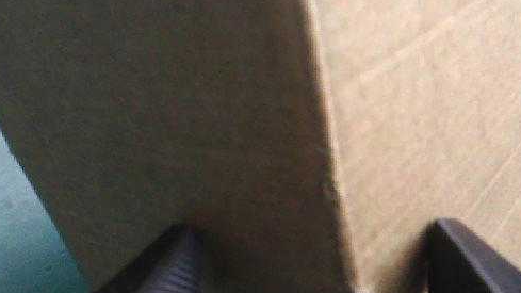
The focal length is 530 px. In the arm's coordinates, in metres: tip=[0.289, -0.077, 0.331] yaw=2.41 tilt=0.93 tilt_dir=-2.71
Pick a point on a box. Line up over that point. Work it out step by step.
Box: at (421, 52)
Where the gripper would land: (317, 260)
Gap right in the picture ≈ 0.004 m
Gap up in the picture ≈ 0.033 m
Picture right, in the arm's axes = (cos(yaw), sin(yaw)) = (cos(2.41), sin(2.41)) = (-0.744, 0.668)
Picture up, in the arm's axes = (-sin(yaw), cos(yaw)) = (-0.668, -0.744)
Move = gap right × picture right + gap up × picture up = 0.004 × (-0.744, 0.668) + 0.033 × (-0.668, -0.744) = (-0.025, -0.022) m
New position = tip + move = (0.289, -0.077) + (-0.025, -0.022) = (0.264, -0.099) m
Distance to move = √((-0.025)² + (-0.022)²) = 0.033 m
Lined up before the move (within 0.02 m)? 0.033 ≥ 0.02, so no
